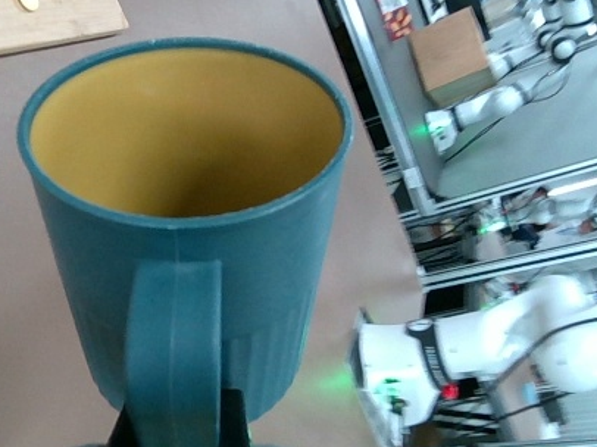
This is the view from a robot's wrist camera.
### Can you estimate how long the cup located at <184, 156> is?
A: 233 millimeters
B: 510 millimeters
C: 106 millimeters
C

